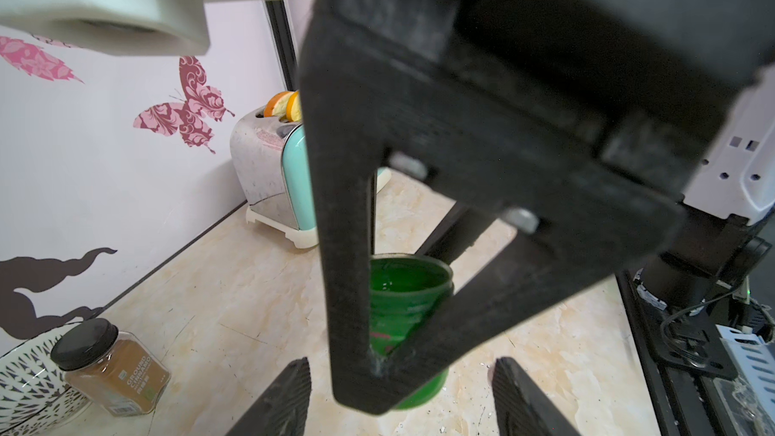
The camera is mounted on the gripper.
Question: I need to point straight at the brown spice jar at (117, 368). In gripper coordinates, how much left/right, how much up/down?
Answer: left by 27.1 cm, down by 16.3 cm

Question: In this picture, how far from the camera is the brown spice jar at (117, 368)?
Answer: 27.7 cm

